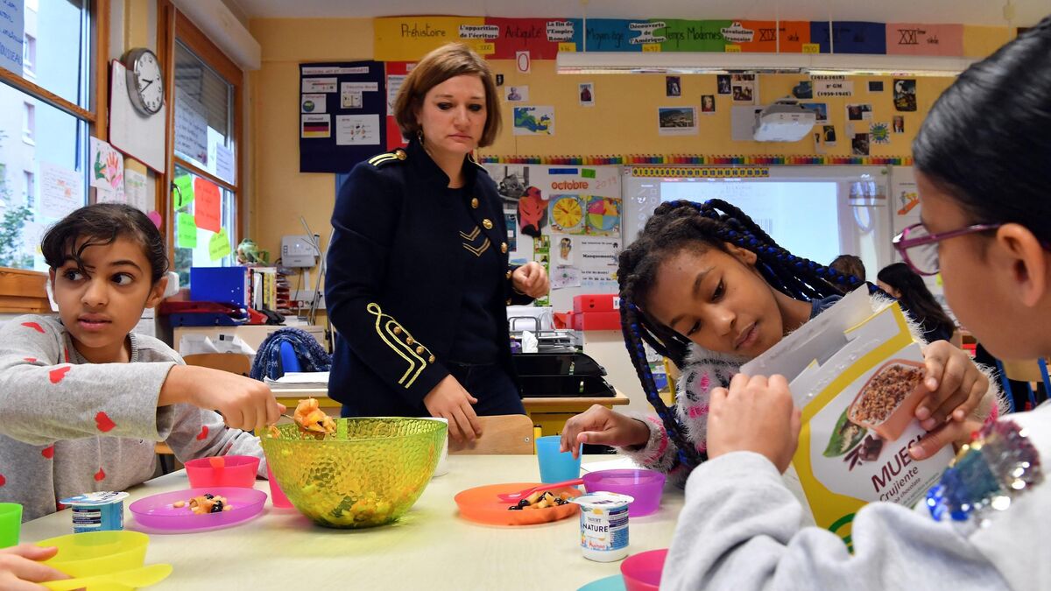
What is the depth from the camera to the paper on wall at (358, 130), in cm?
486.3
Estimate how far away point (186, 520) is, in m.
0.935
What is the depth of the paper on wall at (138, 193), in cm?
338.9
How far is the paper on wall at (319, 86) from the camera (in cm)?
487.5
